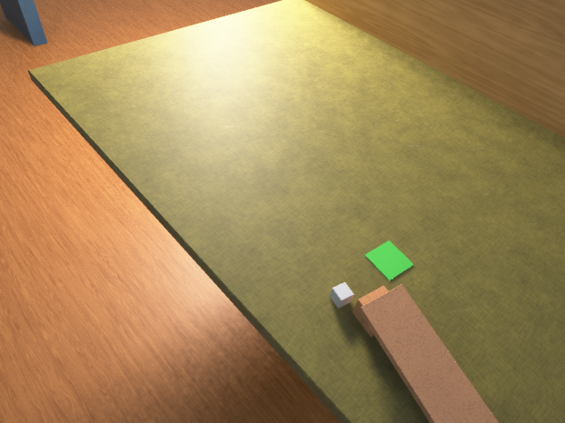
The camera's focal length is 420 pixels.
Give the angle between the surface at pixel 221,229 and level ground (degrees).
~0°
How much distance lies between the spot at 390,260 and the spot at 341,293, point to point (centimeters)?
~14.0 centimeters
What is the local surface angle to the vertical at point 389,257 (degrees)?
~90°
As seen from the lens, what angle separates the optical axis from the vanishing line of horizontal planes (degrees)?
~48°
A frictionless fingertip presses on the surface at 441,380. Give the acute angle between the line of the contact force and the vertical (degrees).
~11°
